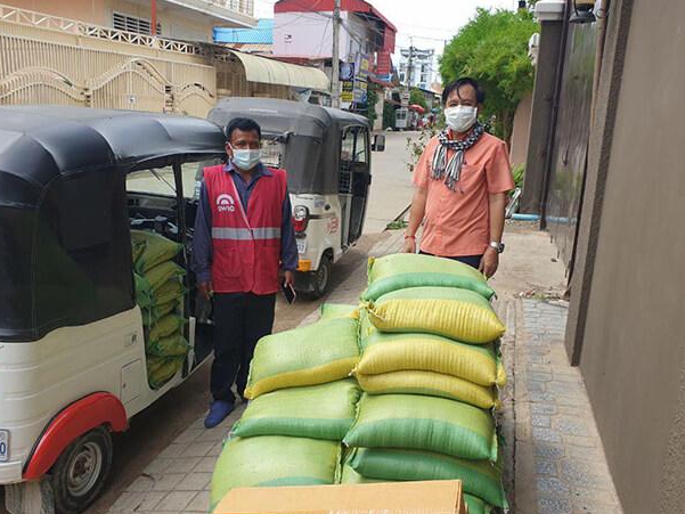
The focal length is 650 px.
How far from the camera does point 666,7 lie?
3150 mm

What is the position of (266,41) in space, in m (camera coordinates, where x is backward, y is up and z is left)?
(-39.65, 12.95, 4.60)

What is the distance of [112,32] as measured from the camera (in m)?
19.5

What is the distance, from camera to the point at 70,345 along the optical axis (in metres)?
3.07

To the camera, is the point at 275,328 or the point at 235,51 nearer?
the point at 275,328

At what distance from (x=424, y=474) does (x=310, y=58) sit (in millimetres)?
41610

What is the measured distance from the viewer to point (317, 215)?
7.15 meters

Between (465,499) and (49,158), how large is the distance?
2247mm

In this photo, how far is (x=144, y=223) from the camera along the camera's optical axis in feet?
16.3

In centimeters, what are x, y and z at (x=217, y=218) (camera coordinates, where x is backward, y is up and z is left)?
(-407, 24, 78)

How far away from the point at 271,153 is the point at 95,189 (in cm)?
417

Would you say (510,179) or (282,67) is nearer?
(510,179)

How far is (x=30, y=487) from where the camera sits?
3.07 m

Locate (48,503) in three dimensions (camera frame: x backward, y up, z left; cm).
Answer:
(-311, -120, 143)

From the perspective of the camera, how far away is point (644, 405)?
265 cm

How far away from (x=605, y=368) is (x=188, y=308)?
2602 mm

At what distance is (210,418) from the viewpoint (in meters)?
4.27

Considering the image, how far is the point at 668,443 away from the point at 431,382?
809 mm

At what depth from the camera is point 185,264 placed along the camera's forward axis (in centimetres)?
443

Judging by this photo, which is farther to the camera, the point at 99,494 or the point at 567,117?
the point at 567,117

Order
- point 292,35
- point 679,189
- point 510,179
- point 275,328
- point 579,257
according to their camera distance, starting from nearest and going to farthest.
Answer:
point 679,189
point 510,179
point 579,257
point 275,328
point 292,35

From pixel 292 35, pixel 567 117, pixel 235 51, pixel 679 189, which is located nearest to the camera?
pixel 679 189

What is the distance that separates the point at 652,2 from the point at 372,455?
2.81m
